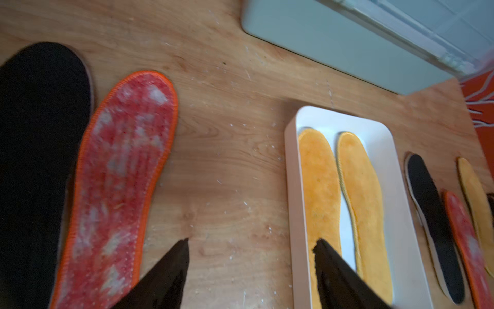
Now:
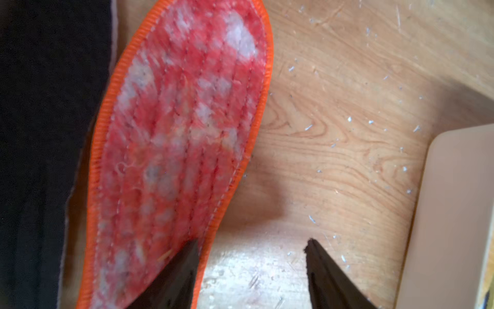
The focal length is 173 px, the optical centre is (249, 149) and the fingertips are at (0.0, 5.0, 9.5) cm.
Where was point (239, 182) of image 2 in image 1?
[164, 163]
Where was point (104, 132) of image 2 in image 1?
[85, 144]
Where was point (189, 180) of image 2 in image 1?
[133, 166]
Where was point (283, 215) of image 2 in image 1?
[200, 181]
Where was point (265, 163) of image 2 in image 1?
[184, 154]
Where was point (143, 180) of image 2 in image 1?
[106, 168]
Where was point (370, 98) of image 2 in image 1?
[241, 113]
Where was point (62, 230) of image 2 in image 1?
[63, 197]
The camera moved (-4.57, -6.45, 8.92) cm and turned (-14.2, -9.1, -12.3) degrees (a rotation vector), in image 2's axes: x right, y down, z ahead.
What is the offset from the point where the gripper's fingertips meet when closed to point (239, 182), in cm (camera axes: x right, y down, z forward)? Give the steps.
Same point in image 1: (164, 163)
Lens distortion: small
Without the rotation = (164, 163) rotated by (14.2, 9.1, 12.3) degrees = (198, 106)
Shift in y = 106 − 182 = -76 px
Pixels from centre = 106 − 149 = -43 px
Depth = (focal length × move down − pixels from centre × move ahead) / shift = (173 × (-6.45) − (-43) × 8.92) / (-76) = (-1115.85 − (-383.56)) / (-76) = -732.29 / (-76) = 9.6 cm
Right of the camera ≈ -0.5 cm
Down from the camera ≈ 1.7 cm
From the fingertips = (right, down, depth) − fingertips = (-0.5, 1.7, 9.6) − (0.0, 5.0, 9.5) = (-0.5, -3.3, 0.1) cm
Is that point where the fingertips would close? no
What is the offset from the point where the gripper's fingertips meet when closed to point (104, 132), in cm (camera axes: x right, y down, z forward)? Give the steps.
Same point in image 1: (85, 144)
Lens distortion: small
Without the rotation = (85, 144) rotated by (14.2, 9.1, 12.3) degrees = (132, 73)
Shift in y = 73 − 132 = -59 px
Pixels from centre = 73 − 149 = -76 px
Depth = (focal length × move down − pixels from centre × move ahead) / shift = (173 × (-6.45) − (-76) × 8.92) / (-59) = (-1115.85 − (-677.92)) / (-59) = -437.93 / (-59) = 7.4 cm
Right of the camera = (x − centre x) × depth / focal length = (104 − 249) × 7.4 / 173 = -6.2 cm
Down from the camera = (y − centre y) × depth / focal length = (132 − 149) × 7.4 / 173 = -0.7 cm
From the fingertips = (right, down, depth) − fingertips = (-6.2, -0.7, 7.4) − (0.0, 5.0, 9.5) = (-6.2, -5.7, -2.1) cm
Is that point where the fingertips would close? no
